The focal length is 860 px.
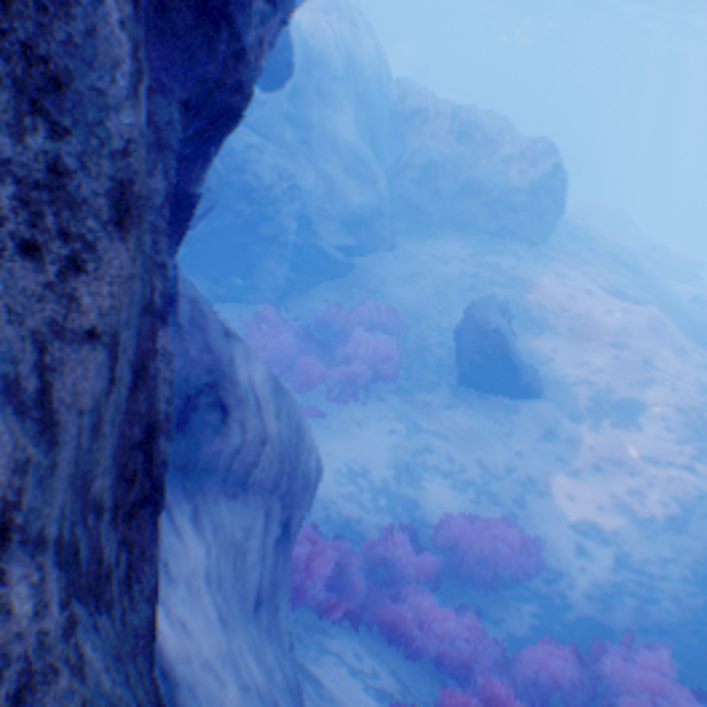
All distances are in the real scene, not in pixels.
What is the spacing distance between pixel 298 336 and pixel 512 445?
4.65 meters

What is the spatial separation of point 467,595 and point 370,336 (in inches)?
227

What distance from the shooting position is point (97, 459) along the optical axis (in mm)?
1995

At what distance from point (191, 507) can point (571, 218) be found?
23225 millimetres

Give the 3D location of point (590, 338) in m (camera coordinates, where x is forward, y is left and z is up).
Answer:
(17.85, -5.04, 0.38)

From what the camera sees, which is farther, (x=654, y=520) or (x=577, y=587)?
(x=654, y=520)

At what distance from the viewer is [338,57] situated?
21.0 metres

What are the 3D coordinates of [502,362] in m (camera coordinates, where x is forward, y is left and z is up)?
(15.48, -2.73, -0.10)

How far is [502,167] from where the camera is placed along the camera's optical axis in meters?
21.8

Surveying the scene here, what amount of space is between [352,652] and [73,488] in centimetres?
806

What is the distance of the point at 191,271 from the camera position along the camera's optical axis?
1636 centimetres

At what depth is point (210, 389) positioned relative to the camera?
615 centimetres

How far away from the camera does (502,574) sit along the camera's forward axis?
40.7 ft

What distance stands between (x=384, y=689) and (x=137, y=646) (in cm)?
708

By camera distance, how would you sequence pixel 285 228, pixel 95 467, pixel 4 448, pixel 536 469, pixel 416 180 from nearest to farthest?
pixel 4 448 → pixel 95 467 → pixel 536 469 → pixel 285 228 → pixel 416 180

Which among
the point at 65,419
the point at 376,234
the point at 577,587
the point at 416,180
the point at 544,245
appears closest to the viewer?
the point at 65,419

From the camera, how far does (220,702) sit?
16.5 feet

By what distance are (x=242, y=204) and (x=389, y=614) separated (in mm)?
9012

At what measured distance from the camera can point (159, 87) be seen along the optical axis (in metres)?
3.46

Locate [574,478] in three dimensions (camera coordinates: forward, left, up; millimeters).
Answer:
(14017, -3631, -1954)

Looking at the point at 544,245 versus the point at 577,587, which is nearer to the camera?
the point at 577,587

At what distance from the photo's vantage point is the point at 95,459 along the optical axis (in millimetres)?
1967

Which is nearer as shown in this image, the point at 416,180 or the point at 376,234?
the point at 376,234
